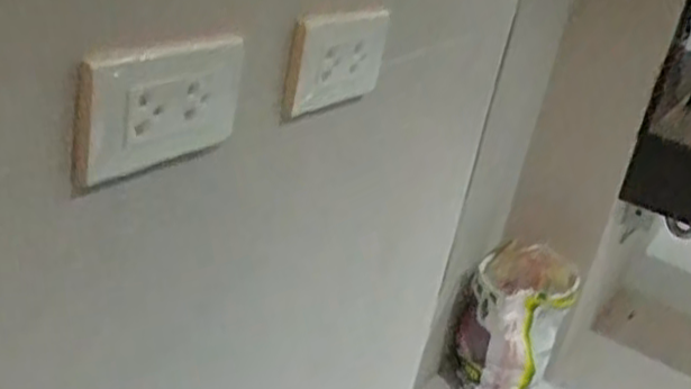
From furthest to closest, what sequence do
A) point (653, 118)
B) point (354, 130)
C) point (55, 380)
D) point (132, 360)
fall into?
point (653, 118) → point (354, 130) → point (132, 360) → point (55, 380)

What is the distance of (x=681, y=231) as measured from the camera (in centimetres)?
252.1

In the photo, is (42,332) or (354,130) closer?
(42,332)

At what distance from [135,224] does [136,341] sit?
9.5 cm

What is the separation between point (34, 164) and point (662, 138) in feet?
6.59

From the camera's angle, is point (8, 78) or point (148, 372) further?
point (148, 372)

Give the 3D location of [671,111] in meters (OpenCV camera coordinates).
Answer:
(0.862, -0.219, 2.128)

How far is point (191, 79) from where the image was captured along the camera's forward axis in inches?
18.17

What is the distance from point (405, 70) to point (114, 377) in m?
0.36

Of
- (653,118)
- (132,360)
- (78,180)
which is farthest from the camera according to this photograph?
(653,118)

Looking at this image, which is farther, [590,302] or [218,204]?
[590,302]

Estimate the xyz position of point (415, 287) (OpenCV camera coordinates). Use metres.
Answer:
(0.084, 0.112, 0.974)

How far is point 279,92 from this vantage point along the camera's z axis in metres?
0.56

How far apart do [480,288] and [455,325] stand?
0.461 feet

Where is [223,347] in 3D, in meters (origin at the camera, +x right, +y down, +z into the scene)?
(-0.094, 0.118, 0.617)

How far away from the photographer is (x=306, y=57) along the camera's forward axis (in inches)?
22.18

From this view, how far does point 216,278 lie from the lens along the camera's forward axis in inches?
22.83

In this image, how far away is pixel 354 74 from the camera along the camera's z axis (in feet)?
2.07

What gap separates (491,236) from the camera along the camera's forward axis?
7.161ft

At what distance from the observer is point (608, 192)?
212.9 cm

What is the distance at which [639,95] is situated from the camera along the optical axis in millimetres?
2015

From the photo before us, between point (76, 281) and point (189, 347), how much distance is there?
147 millimetres

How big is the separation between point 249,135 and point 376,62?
0.16 meters
